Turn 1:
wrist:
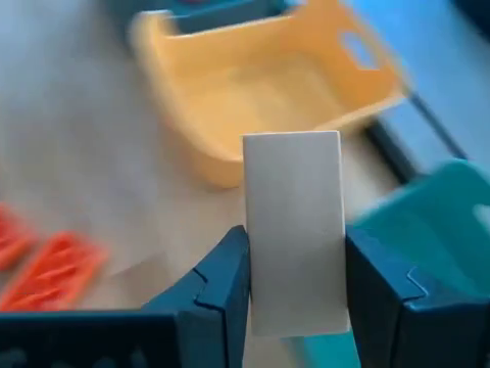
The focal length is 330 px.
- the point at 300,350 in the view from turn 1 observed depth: 24.7 cm
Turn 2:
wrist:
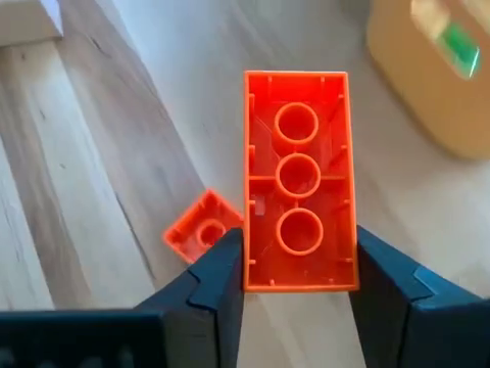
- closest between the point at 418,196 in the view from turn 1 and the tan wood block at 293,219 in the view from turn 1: the tan wood block at 293,219 in the view from turn 1
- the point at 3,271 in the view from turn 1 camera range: 22.7 cm
